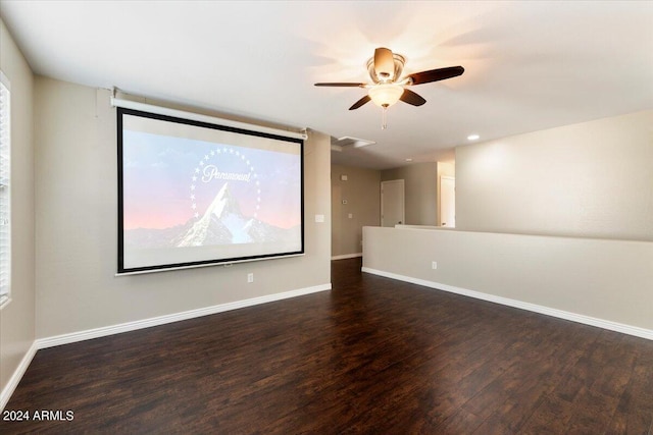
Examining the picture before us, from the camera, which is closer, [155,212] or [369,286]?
[155,212]

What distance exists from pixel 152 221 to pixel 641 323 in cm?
531

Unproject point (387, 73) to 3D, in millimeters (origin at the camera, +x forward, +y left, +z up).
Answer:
(2018, -445, 1054)

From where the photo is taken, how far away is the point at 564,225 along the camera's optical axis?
4.06m

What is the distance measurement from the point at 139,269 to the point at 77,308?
62 centimetres

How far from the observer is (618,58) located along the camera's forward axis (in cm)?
223

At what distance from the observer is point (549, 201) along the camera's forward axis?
4.21 meters

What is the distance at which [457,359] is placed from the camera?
2404mm

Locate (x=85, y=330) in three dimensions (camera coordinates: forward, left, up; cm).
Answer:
(276, 242, -113)

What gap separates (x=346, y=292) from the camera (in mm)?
4410

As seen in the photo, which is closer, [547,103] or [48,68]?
[48,68]

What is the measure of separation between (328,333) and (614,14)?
10.9 ft

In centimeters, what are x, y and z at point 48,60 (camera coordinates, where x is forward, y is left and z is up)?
(230, 233, 131)

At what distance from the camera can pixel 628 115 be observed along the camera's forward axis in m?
3.50

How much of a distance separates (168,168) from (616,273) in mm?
5111

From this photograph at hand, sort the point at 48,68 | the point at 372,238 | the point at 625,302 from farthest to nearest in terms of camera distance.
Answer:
1. the point at 372,238
2. the point at 625,302
3. the point at 48,68

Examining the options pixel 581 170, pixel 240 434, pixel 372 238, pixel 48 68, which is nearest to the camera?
pixel 240 434

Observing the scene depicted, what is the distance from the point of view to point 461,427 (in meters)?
1.64

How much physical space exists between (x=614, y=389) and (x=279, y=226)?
356 centimetres

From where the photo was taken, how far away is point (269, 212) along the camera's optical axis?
12.6ft

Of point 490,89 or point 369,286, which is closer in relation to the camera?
point 490,89

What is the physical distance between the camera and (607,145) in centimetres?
366

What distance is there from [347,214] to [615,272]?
5.31 meters
